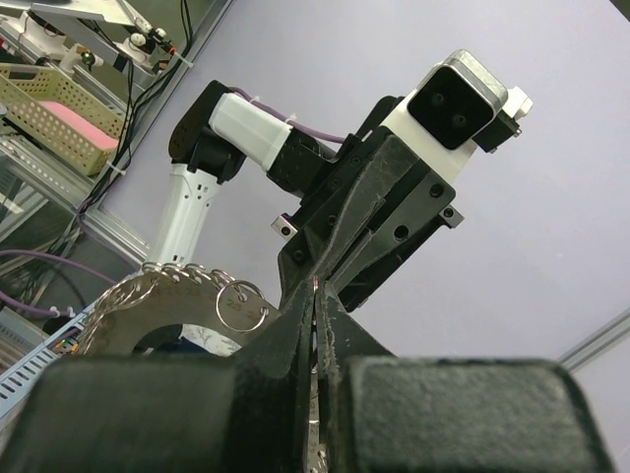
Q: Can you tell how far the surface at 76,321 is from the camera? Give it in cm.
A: 60.0 cm
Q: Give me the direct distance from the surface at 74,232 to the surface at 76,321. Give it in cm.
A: 26.4 cm
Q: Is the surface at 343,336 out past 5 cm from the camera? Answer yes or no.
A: yes
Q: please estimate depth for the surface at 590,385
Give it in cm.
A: 83.7 cm
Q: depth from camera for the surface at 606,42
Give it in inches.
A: 26.2 in
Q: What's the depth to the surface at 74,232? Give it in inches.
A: 30.9 in
